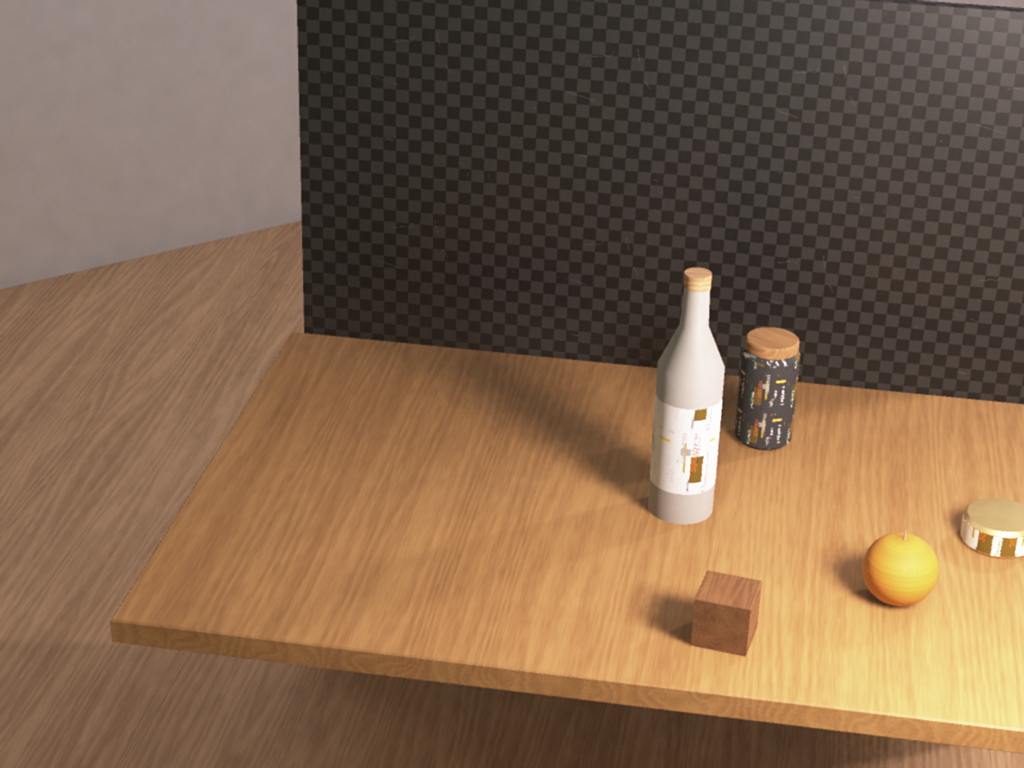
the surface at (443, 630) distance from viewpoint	7ft
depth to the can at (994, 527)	7ft
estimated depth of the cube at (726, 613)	7ft
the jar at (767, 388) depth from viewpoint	8ft
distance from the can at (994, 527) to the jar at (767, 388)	1ft
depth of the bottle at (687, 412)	7ft
